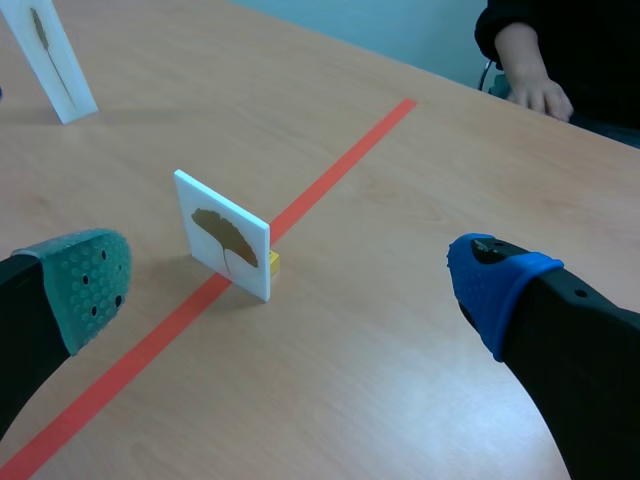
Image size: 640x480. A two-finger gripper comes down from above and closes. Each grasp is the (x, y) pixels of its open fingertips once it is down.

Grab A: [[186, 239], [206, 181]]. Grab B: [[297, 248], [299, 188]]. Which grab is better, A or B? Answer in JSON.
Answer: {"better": "A", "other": "misses"}

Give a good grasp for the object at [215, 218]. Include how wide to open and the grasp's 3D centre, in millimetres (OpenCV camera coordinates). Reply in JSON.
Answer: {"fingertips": [[177, 234], [231, 193]], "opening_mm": 57, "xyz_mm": [-96, -20, 313]}

